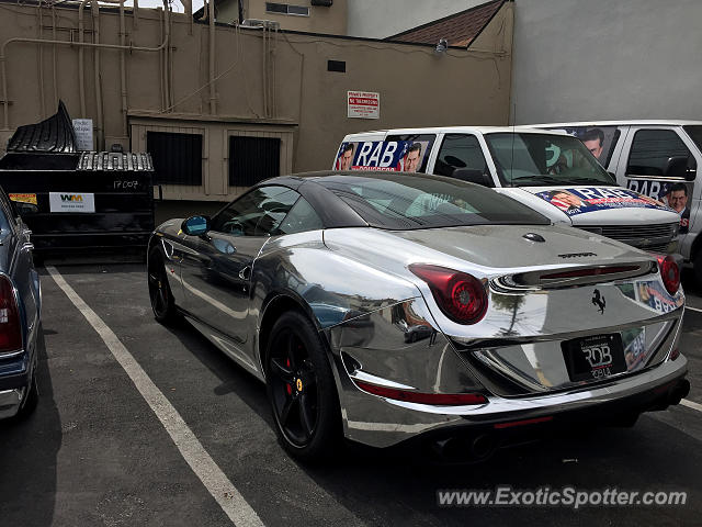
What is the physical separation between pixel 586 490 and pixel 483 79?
1249 cm

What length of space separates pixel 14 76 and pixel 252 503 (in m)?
10.8

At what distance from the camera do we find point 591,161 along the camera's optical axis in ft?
23.0

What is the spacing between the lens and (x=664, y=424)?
12.1ft

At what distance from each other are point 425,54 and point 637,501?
12.1 m

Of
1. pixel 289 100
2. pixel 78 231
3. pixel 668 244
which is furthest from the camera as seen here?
pixel 289 100

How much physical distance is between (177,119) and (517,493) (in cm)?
1038

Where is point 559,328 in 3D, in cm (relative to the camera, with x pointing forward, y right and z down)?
(258, 84, 26)

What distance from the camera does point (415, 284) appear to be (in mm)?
2609

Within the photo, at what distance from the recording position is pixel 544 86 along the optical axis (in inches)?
531

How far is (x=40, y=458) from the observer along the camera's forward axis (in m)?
3.21

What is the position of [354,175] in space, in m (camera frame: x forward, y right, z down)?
(4.04, 0.02, -0.56)

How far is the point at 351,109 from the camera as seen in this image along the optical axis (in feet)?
43.7

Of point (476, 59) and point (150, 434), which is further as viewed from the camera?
point (476, 59)

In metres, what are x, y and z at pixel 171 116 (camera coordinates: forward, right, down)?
(11.73, -3.27, -2.67)

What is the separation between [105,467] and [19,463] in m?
0.44

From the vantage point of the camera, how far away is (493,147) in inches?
264

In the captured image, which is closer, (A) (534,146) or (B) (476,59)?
(A) (534,146)

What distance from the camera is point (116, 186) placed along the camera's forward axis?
8.66 m

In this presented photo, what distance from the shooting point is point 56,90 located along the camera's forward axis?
11312 millimetres

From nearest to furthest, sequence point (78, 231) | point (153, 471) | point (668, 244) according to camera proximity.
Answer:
point (153, 471) → point (668, 244) → point (78, 231)

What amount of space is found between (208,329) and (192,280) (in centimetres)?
42

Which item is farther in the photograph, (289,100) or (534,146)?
(289,100)
